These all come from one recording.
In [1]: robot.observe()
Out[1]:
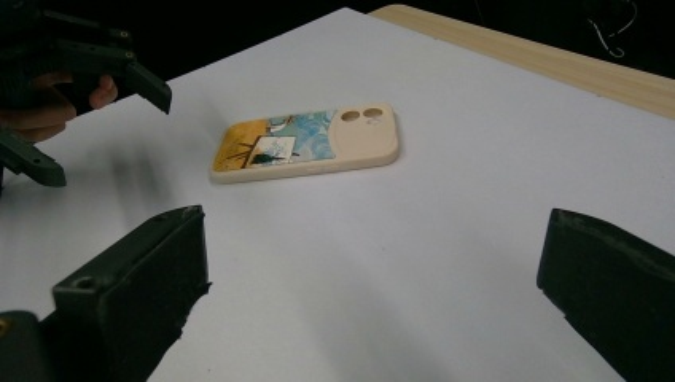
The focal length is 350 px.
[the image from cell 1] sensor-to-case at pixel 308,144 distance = 307 millimeters
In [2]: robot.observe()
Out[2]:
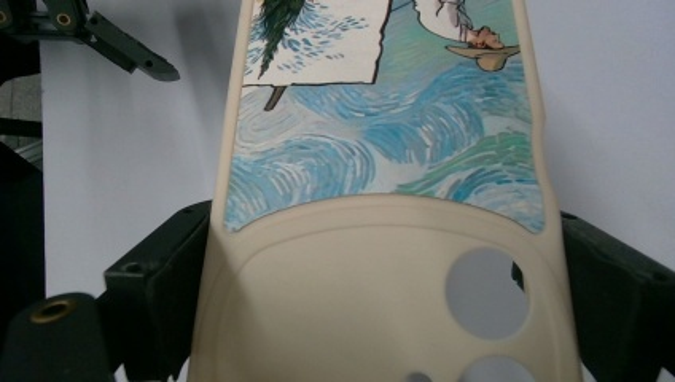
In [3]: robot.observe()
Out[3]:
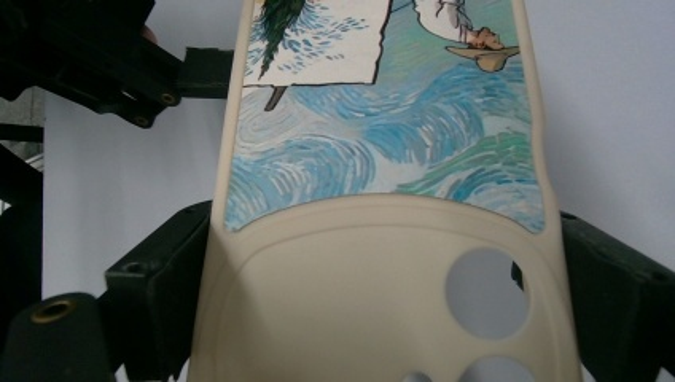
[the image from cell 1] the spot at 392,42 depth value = 436 millimeters
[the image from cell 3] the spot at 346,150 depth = 72 millimeters
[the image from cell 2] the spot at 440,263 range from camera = 66 millimeters
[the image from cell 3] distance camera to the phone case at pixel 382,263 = 65 millimeters
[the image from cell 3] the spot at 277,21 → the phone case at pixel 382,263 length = 64 millimeters
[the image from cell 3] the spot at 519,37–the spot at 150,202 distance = 216 millimeters
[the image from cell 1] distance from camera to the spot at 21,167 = 204 millimeters
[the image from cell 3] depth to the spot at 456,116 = 73 millimeters
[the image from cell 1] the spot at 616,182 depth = 231 millimeters
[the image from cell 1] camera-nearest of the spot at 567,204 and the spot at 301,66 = The spot at 567,204
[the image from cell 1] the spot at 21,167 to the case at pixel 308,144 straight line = 194 millimeters
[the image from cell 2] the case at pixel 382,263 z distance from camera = 67 millimeters
